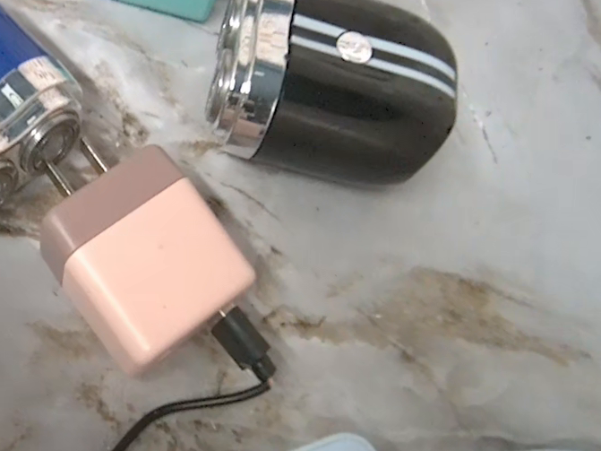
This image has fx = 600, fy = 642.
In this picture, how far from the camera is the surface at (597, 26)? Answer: Approx. 284 mm
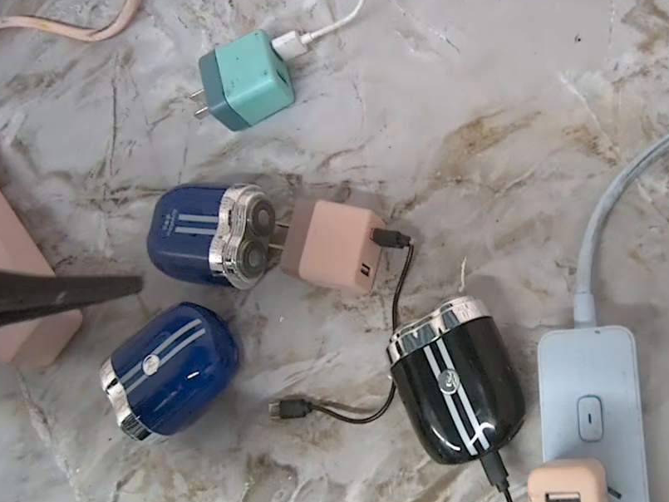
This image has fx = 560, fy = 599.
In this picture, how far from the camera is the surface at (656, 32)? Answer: Approx. 279 mm
